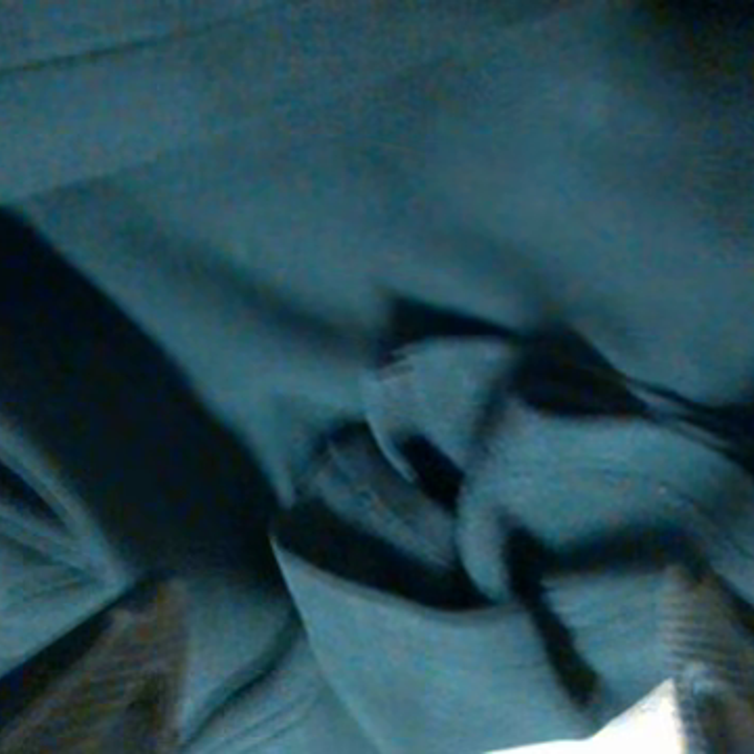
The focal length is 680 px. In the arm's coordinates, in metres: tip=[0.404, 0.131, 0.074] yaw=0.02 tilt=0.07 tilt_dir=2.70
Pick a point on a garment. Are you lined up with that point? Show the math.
Garment: at (200, 369)
Spot straight below the gripper: (439, 396)
Gap right in the picture ≈ -0.062 m
Gap up in the picture ≈ 0.003 m
Picture right, in the arm's axes = (cos(yaw), sin(yaw)) = (cos(0.02), sin(0.02)) = (1.000, 0.020)
Picture up, in the arm's axes = (-sin(yaw), cos(yaw)) = (-0.020, 1.000)
Move = gap right · picture right + gap up · picture up = -0.062 · (1.000, 0.020) + 0.003 · (-0.020, 1.000) = (-0.062, 0.002) m
Target = tip + move = (0.404, 0.131) + (-0.062, 0.002) = (0.342, 0.133) m
Distance to move = √((-0.062)² + 0.002²) = 0.062 m
Lined up (within 0.02 m)? 0.062 ≥ 0.02, so no
